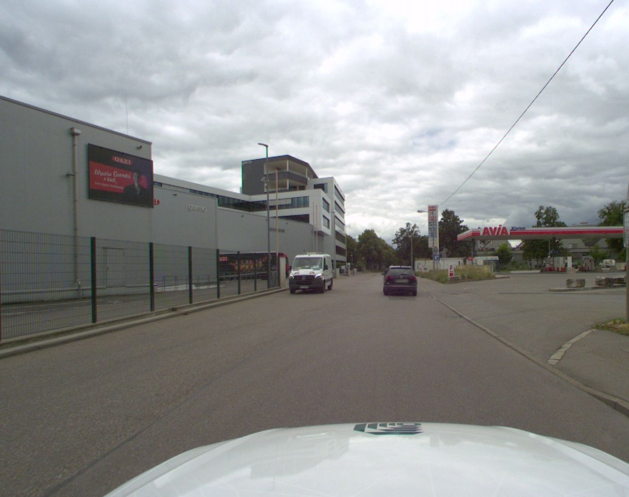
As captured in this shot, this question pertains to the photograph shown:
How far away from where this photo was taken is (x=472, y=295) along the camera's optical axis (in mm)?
20142

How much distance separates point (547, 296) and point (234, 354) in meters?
15.3

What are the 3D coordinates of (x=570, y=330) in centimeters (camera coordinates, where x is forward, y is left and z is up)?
(860, -589, -186)

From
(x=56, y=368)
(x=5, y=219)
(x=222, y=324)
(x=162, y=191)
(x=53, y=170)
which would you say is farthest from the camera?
(x=162, y=191)

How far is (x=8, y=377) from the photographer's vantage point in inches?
263

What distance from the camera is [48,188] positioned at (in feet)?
77.1

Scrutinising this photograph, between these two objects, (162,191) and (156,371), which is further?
(162,191)

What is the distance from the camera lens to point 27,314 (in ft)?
55.5

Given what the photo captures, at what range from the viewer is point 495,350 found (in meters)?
7.27

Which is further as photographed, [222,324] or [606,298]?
[606,298]

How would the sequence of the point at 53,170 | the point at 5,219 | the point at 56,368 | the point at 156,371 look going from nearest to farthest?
the point at 156,371
the point at 56,368
the point at 5,219
the point at 53,170

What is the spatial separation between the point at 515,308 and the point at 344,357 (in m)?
9.42

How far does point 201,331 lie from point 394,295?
13.3m

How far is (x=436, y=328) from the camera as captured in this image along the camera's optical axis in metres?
10.0

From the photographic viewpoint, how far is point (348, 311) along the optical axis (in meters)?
14.4

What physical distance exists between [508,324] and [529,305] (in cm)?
482

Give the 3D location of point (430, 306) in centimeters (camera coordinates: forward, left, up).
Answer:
(1588, -471, -229)

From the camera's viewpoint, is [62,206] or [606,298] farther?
[62,206]

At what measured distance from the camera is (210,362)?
700 centimetres

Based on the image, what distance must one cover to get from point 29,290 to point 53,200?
461cm

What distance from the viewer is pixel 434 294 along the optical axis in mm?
22278

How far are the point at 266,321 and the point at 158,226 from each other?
34.1m

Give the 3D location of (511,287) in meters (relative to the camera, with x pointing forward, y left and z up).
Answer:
(24.72, -12.70, -2.48)
